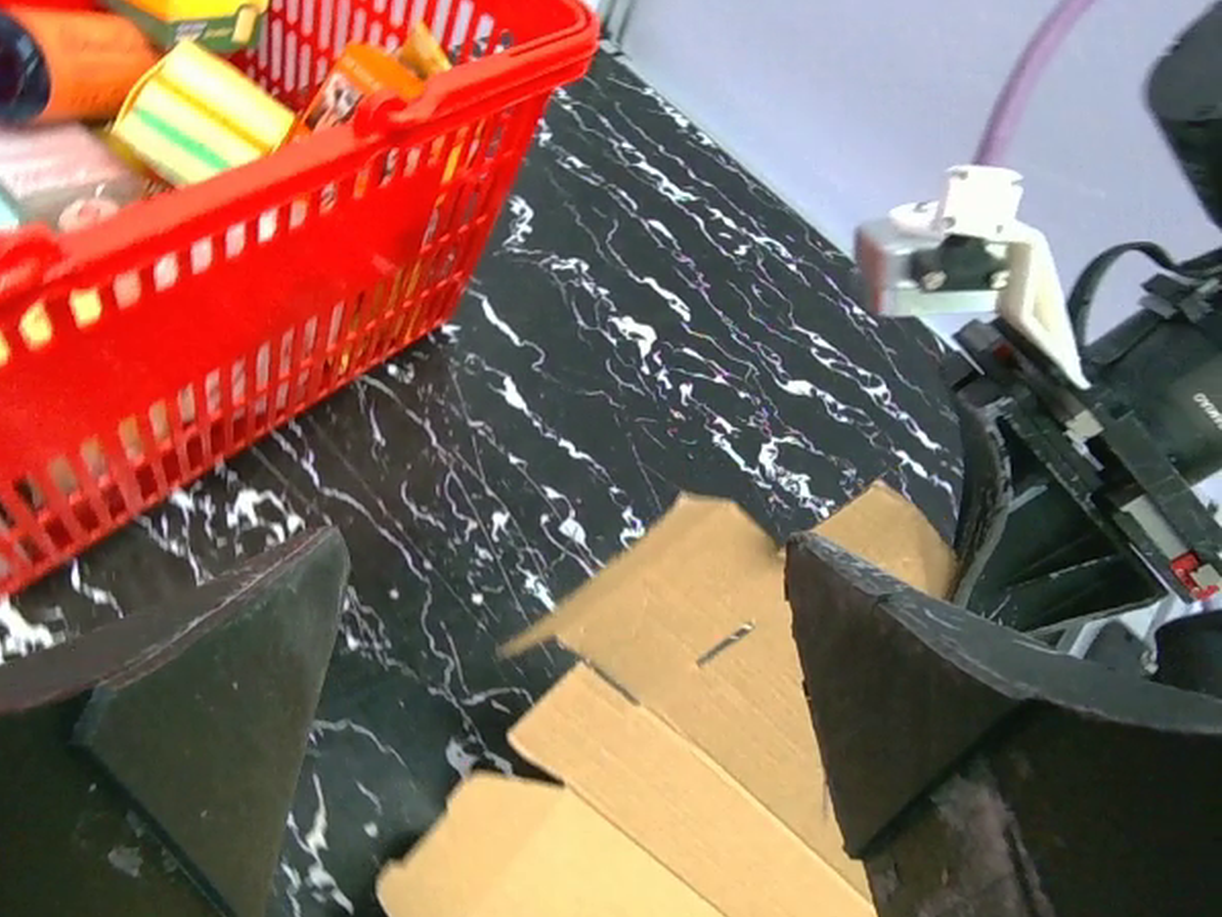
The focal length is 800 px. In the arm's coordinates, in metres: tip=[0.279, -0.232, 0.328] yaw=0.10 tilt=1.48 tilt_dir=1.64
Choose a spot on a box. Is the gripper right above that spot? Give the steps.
Box: pixel (686, 817)
Spot straight below the gripper: (397, 830)
Error right in the image ≈ 0.118 m
Error up in the image ≈ -0.003 m
Image right, in the arm's axes = (cos(yaw), sin(yaw)) = (cos(0.10), sin(0.10)) = (0.995, 0.100)
Image up, in the arm's axes = (-sin(yaw), cos(yaw)) = (-0.100, 0.995)
Move = error right × image right + error up × image up = 0.118 × (0.995, 0.100) + (-0.003) × (-0.100, 0.995) = (0.118, 0.009) m
Target = tip + move = (0.279, -0.232) + (0.118, 0.009) = (0.397, -0.223) m
Length of the move = √(0.118² + 0.009²) = 0.118 m
Lined up (within 0.02 m)? 0.118 ≥ 0.02, so no
